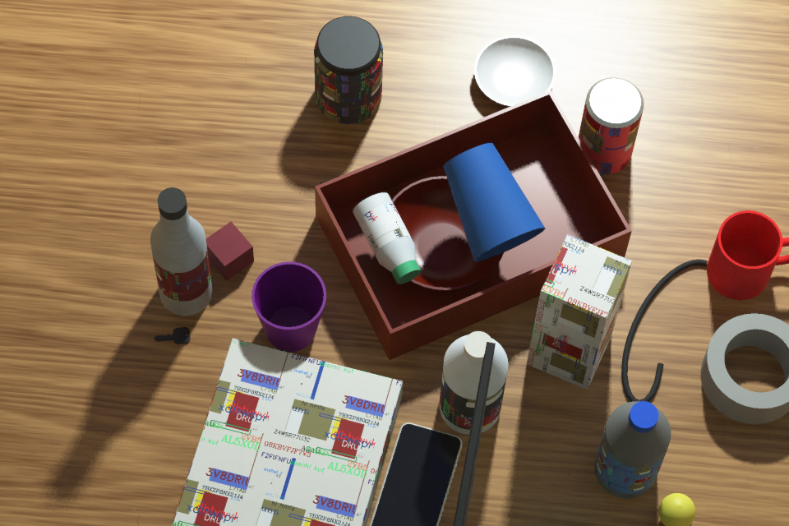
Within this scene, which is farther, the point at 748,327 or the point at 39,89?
the point at 39,89

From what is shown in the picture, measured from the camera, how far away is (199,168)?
8.463 feet

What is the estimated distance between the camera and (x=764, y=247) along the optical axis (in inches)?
99.32

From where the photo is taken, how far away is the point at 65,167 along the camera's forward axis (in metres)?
2.577

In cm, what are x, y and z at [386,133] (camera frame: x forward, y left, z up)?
(260.5, 0.9, 15.3)

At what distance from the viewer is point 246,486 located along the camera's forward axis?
2357 millimetres

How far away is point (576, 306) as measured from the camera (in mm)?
2297

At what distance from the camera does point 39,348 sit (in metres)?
2.478

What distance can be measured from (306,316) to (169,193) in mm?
270

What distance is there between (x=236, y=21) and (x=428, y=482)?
63.3 cm

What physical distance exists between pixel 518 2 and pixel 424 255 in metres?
0.366

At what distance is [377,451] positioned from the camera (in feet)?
7.797

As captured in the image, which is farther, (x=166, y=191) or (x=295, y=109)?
(x=295, y=109)

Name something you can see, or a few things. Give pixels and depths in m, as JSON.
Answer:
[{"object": "bottle", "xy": [388, 236], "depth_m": 2.450}, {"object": "can", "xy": [611, 123], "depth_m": 2.478}]

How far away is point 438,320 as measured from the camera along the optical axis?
8.019 ft

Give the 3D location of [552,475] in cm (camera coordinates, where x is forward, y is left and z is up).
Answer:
(242.6, -17.4, -23.4)

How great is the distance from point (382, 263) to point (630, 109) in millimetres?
331

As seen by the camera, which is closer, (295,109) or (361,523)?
(361,523)
